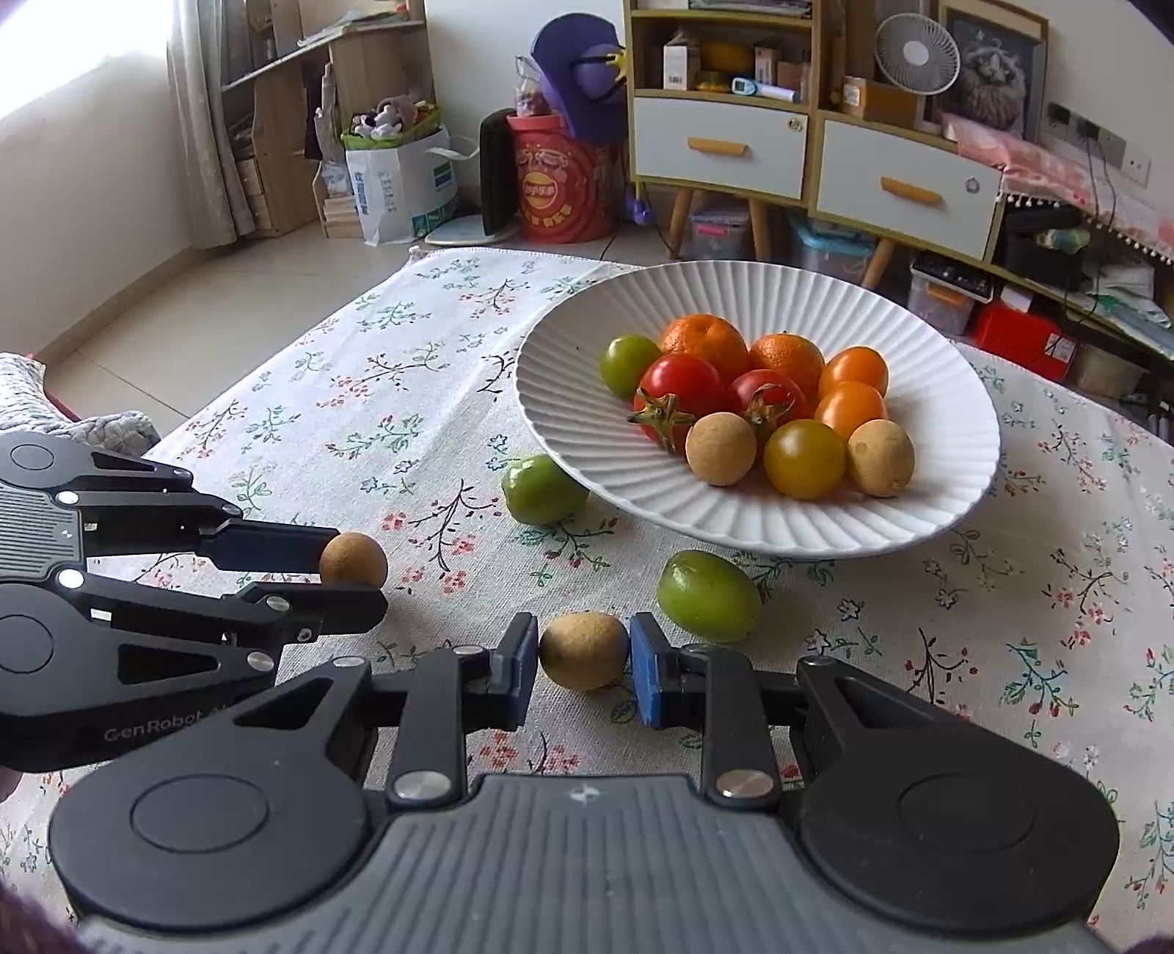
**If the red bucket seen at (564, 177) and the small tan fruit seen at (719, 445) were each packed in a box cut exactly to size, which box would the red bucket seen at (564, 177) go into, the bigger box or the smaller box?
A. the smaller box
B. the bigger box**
B

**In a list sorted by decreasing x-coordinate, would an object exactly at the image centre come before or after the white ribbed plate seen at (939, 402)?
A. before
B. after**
B

